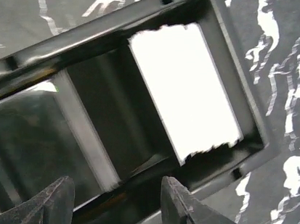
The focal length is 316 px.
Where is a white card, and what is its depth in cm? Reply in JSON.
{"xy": [184, 92], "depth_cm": 20.3}
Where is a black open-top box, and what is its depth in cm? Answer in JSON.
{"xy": [99, 38], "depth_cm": 16.9}
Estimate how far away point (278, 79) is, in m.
0.287
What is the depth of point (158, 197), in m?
0.198
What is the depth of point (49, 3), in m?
0.229
